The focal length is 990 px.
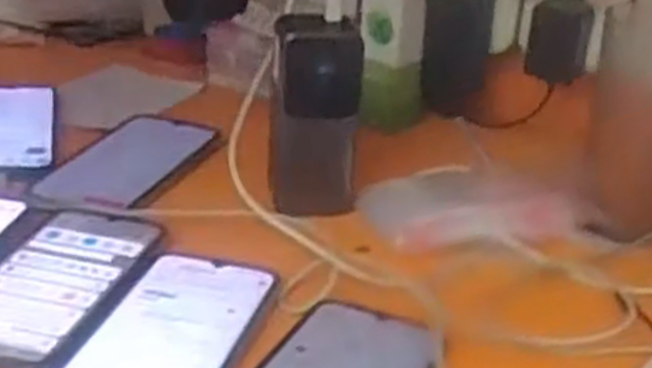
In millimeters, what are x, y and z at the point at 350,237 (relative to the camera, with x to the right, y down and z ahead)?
(16, 34, 642)

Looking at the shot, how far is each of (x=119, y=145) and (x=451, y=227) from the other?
271 mm

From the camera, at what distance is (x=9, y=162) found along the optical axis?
0.734 m

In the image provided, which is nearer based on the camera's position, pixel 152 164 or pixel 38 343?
pixel 38 343

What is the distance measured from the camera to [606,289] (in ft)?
1.979

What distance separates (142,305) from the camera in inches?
21.75

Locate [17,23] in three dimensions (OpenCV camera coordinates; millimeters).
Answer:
(-313, -163, 1010)

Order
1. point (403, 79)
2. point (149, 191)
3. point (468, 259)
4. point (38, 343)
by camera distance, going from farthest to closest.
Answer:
1. point (403, 79)
2. point (149, 191)
3. point (468, 259)
4. point (38, 343)

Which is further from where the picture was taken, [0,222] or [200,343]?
[0,222]

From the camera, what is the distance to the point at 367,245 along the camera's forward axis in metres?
0.639

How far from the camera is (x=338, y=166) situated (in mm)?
687

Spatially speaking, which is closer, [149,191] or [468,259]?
[468,259]

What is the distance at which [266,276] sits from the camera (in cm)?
58.9

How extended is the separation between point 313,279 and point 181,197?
0.140 metres

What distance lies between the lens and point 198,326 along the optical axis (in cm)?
53.8

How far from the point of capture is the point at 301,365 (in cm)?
50.8

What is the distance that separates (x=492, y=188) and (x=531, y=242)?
10.1cm

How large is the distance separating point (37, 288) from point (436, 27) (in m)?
0.455

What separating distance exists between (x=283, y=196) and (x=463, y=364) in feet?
0.640

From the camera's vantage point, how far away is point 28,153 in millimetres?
748

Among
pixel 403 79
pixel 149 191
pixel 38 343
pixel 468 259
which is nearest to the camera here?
pixel 38 343

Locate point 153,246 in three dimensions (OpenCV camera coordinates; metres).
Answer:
(-0.109, 0.040, 0.622)

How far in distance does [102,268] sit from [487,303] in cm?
22.9
